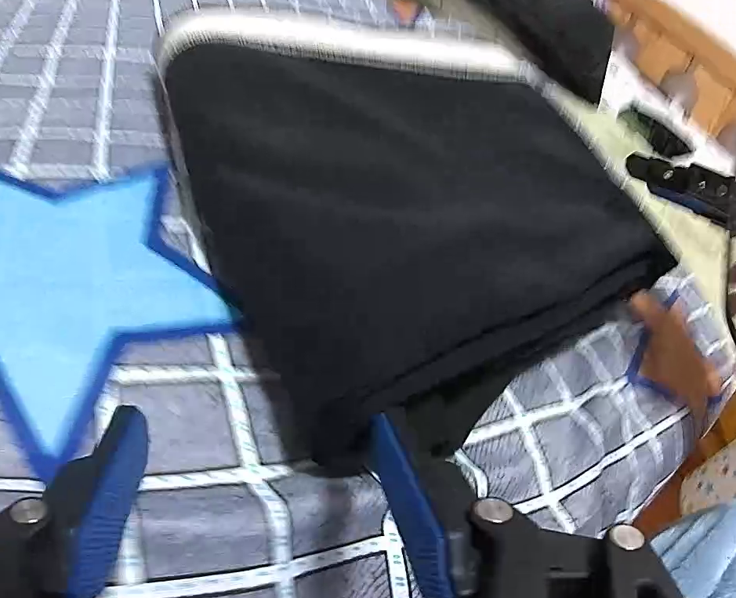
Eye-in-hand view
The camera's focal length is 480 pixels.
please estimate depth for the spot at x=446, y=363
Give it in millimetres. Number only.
143

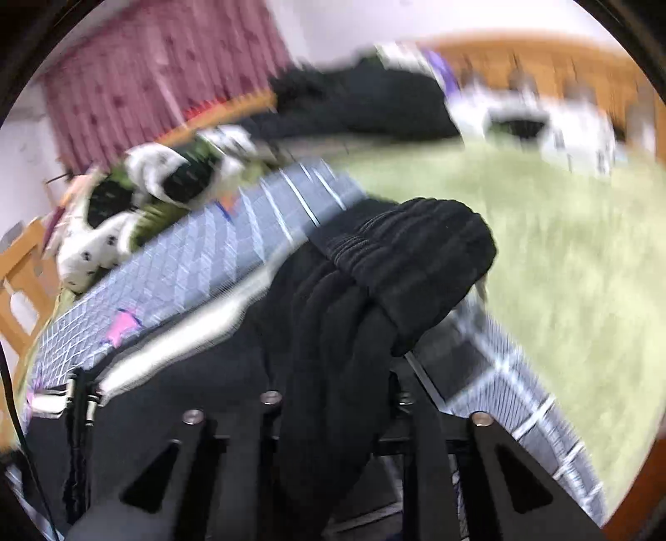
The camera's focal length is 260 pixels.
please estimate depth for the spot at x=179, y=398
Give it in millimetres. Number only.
150

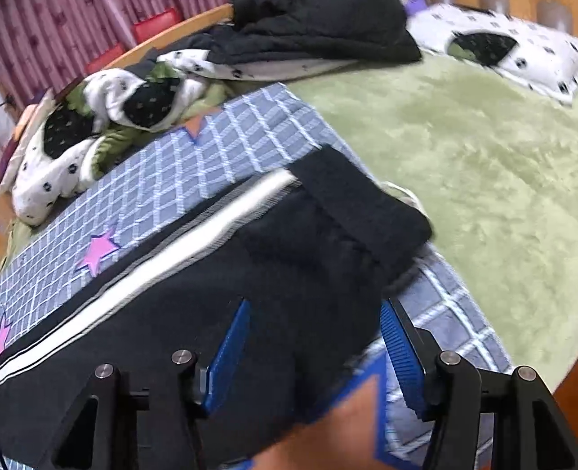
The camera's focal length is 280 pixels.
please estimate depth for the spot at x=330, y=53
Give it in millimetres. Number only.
535

